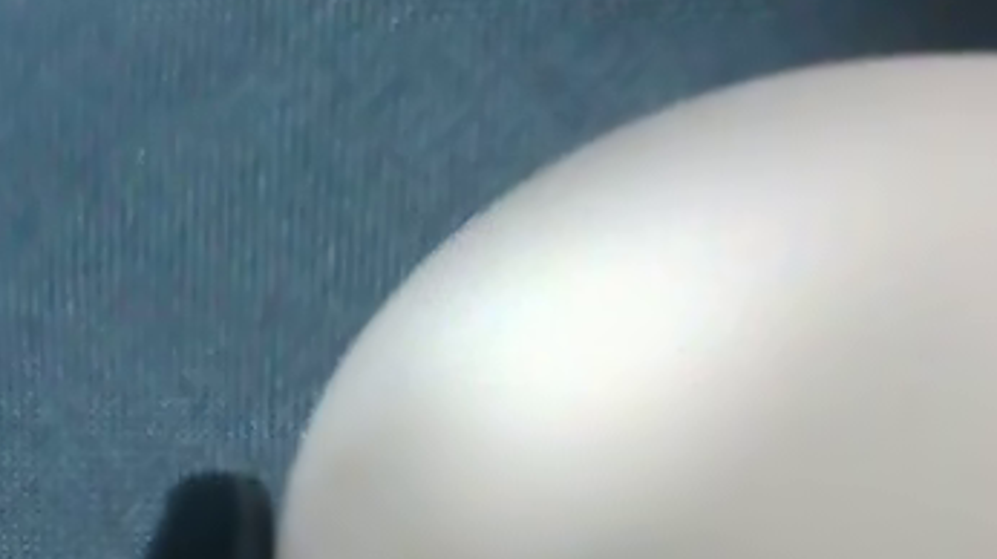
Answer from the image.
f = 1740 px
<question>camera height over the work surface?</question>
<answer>0.256 m</answer>
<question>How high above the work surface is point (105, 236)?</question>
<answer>0.000 m</answer>
